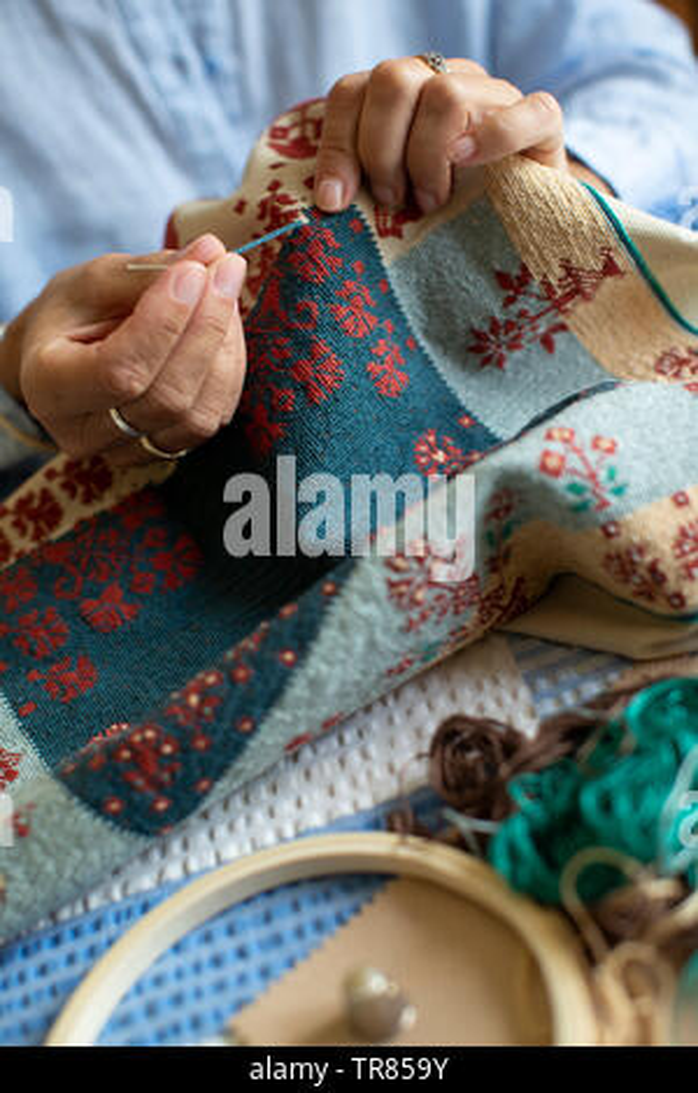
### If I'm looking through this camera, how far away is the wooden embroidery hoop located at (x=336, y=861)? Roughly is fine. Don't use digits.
fifty-two centimetres

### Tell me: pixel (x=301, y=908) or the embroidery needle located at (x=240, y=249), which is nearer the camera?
pixel (x=301, y=908)

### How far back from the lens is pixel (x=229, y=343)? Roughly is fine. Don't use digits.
sixty-two centimetres

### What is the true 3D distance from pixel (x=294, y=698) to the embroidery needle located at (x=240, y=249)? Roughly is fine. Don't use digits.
twenty centimetres

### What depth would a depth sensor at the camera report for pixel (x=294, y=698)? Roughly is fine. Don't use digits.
fifty-four centimetres

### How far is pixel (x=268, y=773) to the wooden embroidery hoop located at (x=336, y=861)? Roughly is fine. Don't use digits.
six centimetres

